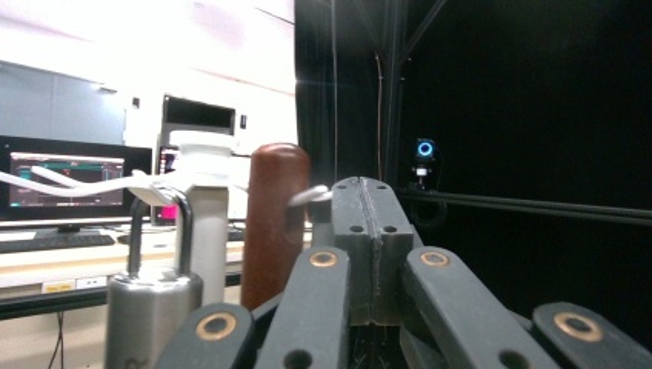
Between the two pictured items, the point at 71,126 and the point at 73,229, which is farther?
the point at 71,126

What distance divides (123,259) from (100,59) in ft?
10.99

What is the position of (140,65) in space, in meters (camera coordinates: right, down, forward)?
(-2.096, -1.349, 3.739)

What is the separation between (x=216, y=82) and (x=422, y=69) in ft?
11.24

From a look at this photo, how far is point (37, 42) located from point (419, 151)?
396.6cm

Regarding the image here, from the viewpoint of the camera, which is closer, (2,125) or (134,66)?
(2,125)

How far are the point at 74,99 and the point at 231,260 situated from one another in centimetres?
331.3

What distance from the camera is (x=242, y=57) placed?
3920 mm

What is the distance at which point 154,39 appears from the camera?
357.6 cm

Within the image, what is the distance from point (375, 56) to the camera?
1403mm

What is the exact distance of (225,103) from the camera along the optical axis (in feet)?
14.12

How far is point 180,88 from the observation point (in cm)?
396.1

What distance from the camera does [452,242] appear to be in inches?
50.60

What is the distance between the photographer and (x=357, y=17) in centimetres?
138.3

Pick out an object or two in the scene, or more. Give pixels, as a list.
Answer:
- brown-handled utensil (272,223)
- white post (208,223)

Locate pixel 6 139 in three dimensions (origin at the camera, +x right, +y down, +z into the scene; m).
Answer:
(-1.179, -0.169, 1.224)

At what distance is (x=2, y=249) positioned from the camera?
1115 mm
